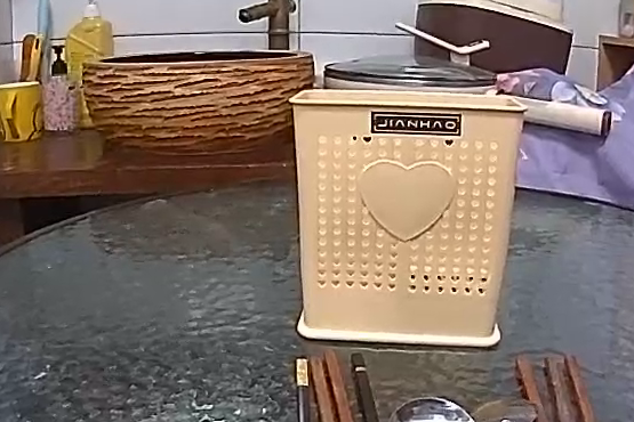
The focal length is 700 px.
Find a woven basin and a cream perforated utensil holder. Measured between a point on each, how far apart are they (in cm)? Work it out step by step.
Woven basin: at (232, 98), depth ≈ 101.2 cm
Cream perforated utensil holder: at (403, 176), depth ≈ 41.4 cm
Difference in the image plane ≈ 21.4 cm
Depth difference = 101.2 − 41.4 = 59.8 cm
Total distance = √(difference in the image plane² + depth difference²) = √(21.4² + 59.8²) = 63.5 cm
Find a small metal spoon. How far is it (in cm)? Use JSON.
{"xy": [505, 418], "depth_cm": 33.0}
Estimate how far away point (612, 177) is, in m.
0.931
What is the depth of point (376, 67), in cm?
105.0
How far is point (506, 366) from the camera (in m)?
0.418
